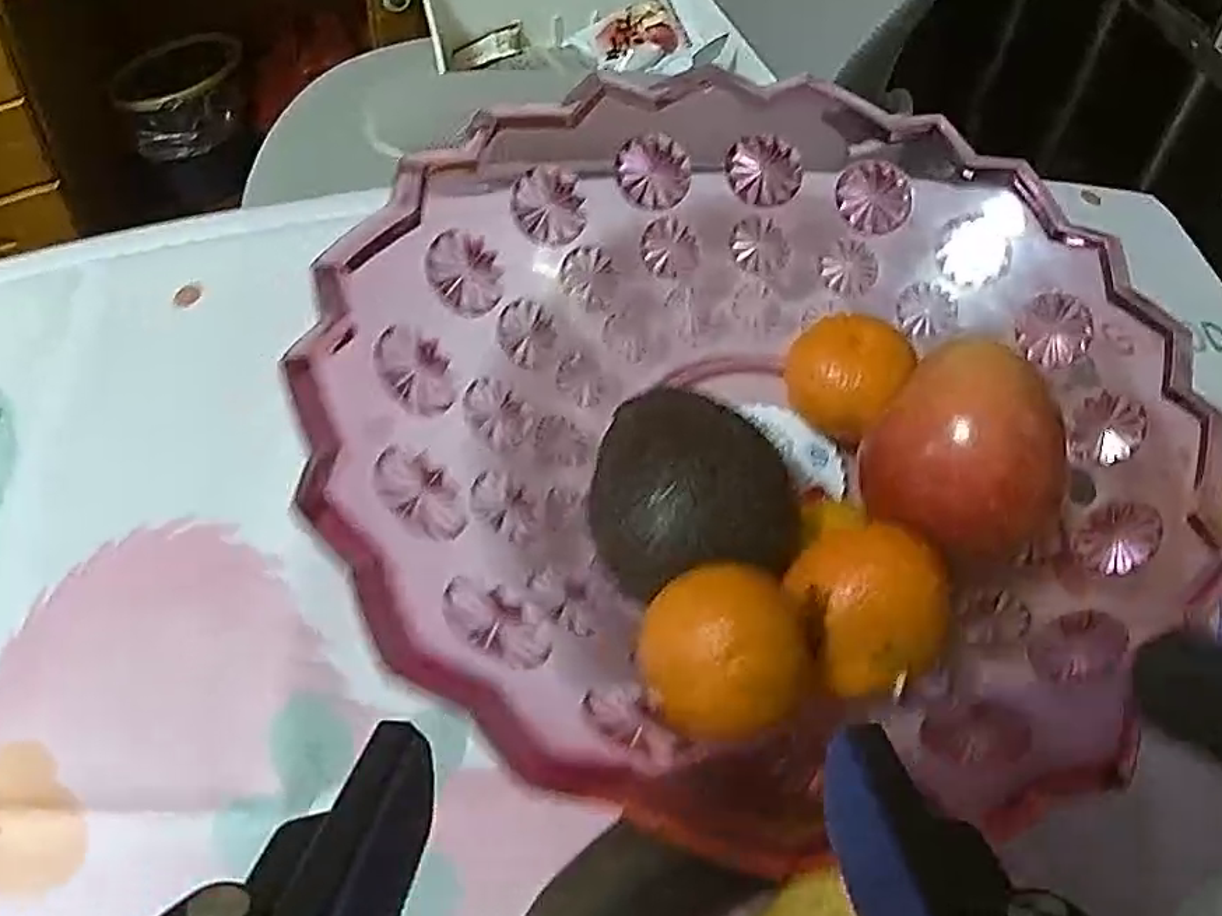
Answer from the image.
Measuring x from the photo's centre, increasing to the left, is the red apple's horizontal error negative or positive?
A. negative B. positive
A
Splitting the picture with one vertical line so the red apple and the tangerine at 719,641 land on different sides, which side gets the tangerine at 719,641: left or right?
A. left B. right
A
